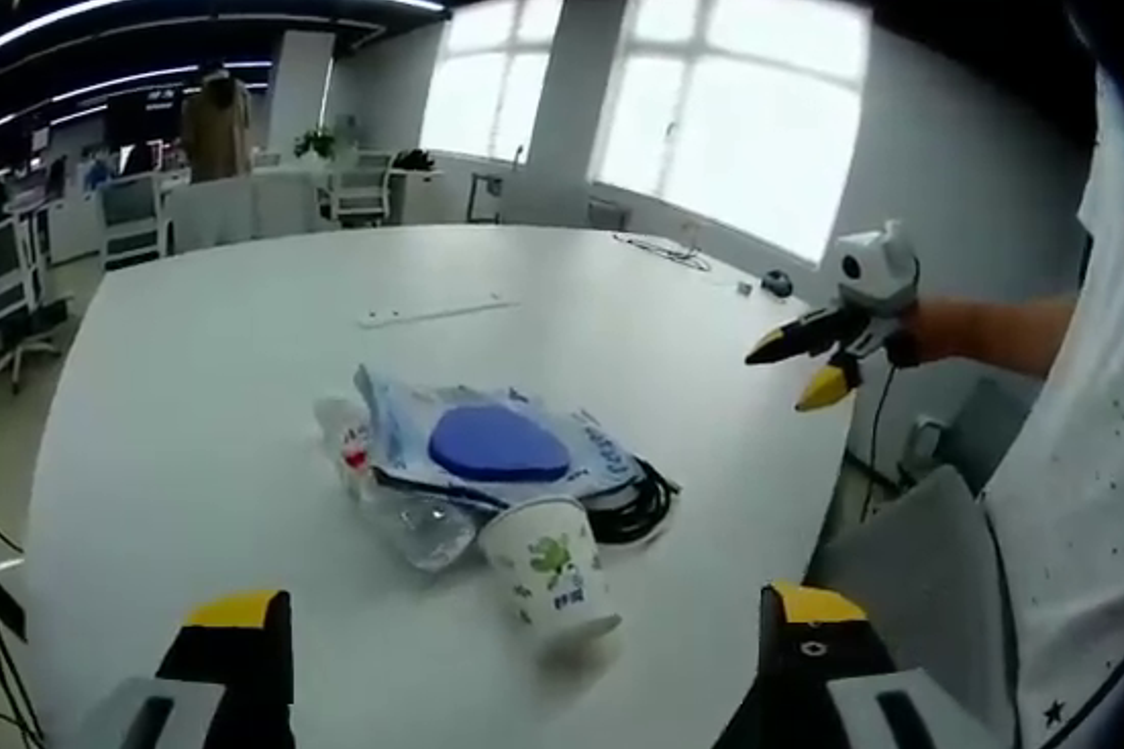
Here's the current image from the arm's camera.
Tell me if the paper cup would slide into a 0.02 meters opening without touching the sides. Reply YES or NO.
NO

